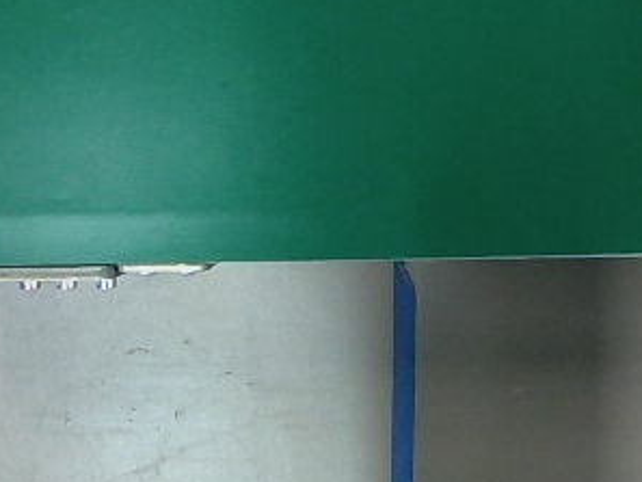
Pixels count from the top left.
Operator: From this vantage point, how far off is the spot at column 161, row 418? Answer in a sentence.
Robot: I'd say 44.7 centimeters.
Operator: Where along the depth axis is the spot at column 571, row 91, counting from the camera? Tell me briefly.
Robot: 36.0 centimeters or so.
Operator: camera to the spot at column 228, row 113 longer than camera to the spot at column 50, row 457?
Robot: Nope.
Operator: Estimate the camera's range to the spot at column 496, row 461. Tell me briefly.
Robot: Looks like 44.1 centimeters.
